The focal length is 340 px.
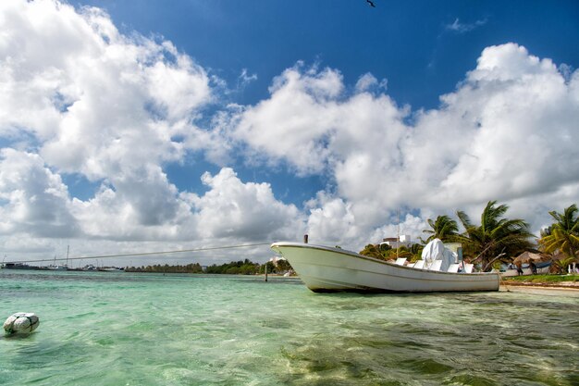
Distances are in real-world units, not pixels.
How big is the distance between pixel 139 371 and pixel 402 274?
13.6 meters

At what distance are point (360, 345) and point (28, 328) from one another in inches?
221

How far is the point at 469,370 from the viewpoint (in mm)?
3816

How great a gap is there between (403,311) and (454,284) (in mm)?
10567

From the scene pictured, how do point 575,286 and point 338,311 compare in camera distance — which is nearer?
point 338,311

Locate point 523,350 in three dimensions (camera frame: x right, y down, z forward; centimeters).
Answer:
(331, 222, 484)

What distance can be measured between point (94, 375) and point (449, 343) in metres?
4.87

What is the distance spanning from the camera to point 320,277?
47.4ft

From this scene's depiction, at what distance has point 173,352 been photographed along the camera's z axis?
4.74m

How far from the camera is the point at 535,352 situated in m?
4.73

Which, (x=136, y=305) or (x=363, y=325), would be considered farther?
(x=136, y=305)

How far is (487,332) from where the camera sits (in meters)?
6.34

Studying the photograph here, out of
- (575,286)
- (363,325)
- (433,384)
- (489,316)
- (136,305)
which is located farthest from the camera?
(575,286)

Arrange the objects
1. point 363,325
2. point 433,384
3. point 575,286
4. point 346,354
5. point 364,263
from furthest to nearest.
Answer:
point 575,286, point 364,263, point 363,325, point 346,354, point 433,384

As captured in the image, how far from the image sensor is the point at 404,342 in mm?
5387

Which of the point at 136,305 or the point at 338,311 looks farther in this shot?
the point at 136,305

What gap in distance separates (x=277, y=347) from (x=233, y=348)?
0.63m

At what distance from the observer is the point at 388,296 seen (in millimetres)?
14344

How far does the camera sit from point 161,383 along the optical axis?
11.5 feet

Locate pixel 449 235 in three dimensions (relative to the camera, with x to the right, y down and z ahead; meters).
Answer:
(16.60, 4.43, 35.66)

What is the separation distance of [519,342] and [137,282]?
3718 cm

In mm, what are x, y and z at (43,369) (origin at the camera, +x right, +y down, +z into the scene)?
(-2825, 2032, 3943)

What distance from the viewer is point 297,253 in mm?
14242
